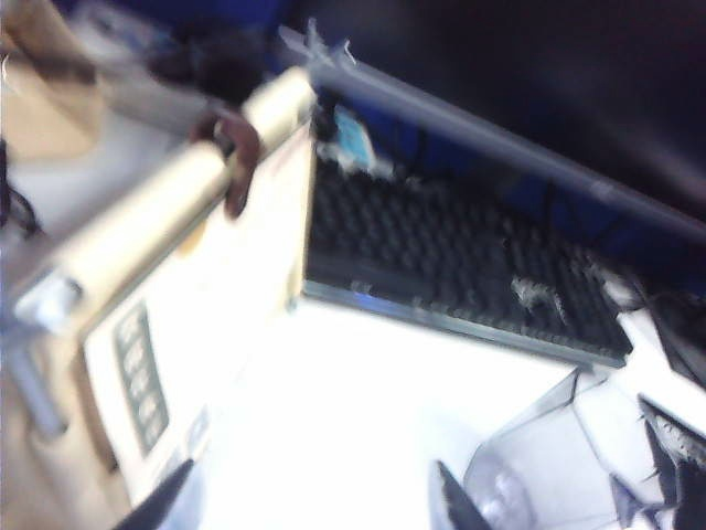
Question: Say whether the arm needs to shift left or right to align with the calendar located at (210,298). Use a full sentence.
Answer: With the gripper as reference, the calendar located at (210,298) sits to the left.

Question: Must the jaws be moved left so they line up with the plastic cup located at (552,468)? (yes/no)
Answer: No

Question: What is the depth value of the plastic cup located at (552,468)? I need it in inches. Use a full sentence.
Answer: The range from the camera to the plastic cup located at (552,468) is 10.8 inches.

Question: Along the approach vector, what's the offset from the TCP to the calendar located at (210,298)? I need it in inches. Use a full sentence.
Answer: Along the gripper's pointing direction, the calendar located at (210,298) lies ahead of the fingertips by 3.6 inches.

Question: Seen from my wrist camera, is the plastic cup located at (552,468) above or below my line, and how far? I need it in inches. Use a full sentence.
Answer: Viewed through the wrist-mounted camera, the plastic cup located at (552,468) is displaced vertically from the gripper's boresight by 5.9 inches down.

